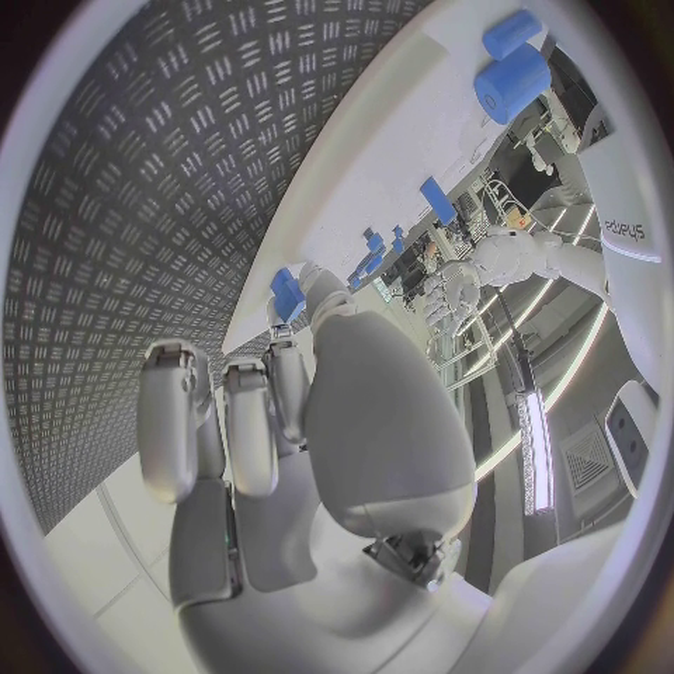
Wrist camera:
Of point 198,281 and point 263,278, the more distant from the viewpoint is point 263,278.
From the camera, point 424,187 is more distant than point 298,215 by 0.05 meters.
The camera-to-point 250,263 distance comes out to 0.11 meters.
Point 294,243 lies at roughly 0.11 meters from the camera.
